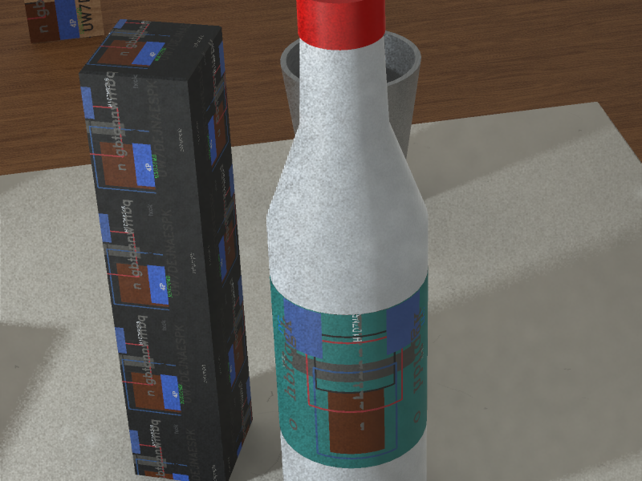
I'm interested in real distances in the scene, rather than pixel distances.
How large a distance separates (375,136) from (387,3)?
2.013m

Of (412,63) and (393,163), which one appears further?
(412,63)

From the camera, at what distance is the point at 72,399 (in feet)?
2.234

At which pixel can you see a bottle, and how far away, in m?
[348, 264], 0.524 m

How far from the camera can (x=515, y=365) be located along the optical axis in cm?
69.1

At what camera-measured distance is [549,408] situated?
66.4 centimetres

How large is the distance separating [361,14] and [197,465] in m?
0.228

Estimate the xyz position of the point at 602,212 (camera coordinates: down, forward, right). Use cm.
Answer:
(-1.5, 79.6, 15.1)

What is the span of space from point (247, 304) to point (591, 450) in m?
0.191

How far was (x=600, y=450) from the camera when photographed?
0.640m

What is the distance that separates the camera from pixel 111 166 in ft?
1.798

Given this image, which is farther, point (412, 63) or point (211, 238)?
point (412, 63)

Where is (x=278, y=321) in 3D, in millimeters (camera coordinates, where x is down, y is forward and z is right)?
(30, 560, -16)

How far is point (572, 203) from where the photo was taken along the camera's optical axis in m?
0.804

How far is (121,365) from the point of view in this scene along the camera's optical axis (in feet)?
1.978

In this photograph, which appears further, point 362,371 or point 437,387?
point 437,387

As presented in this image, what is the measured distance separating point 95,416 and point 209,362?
0.338 ft

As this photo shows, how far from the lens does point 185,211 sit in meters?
0.552
